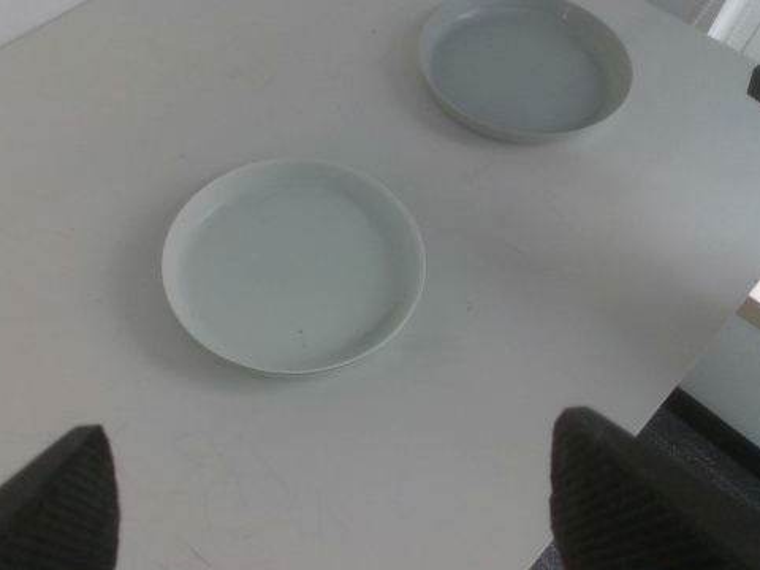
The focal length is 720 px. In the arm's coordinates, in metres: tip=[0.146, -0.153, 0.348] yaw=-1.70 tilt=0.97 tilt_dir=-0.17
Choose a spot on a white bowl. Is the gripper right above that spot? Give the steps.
White bowl: at (293, 263)
Spot straight below the gripper: below the image
Gap right in the image ≈ -0.002 m
Gap up in the image ≈ 0.277 m
Image right, in the arm's axes = (cos(yaw), sin(yaw)) = (cos(-1.70), sin(-1.70)) = (-0.129, -0.992)
Image up, in the arm's axes = (-sin(yaw), cos(yaw)) = (0.992, -0.129)
Move = gap right · image right + gap up · image up = -0.002 · (-0.129, -0.992) + 0.277 · (0.992, -0.129) = (0.275, -0.034) m
Target = tip + move = (0.146, -0.153) + (0.275, -0.034) = (0.421, -0.187) m
Distance to move = √(0.275² + (-0.034)²) = 0.277 m
Lined up (within 0.02 m)? 0.277 ≥ 0.02, so no
